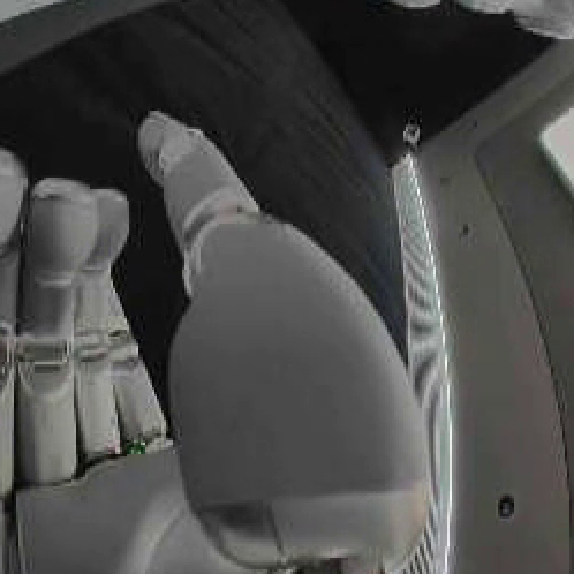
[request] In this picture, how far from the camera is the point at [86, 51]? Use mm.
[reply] 680mm
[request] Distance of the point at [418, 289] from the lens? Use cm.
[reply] 194.3cm
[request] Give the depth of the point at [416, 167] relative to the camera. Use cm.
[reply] 271.1cm
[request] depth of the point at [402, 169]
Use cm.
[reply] 280.6cm
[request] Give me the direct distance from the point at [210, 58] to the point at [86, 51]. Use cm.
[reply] 58.8cm
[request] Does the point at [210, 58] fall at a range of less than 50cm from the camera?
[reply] No
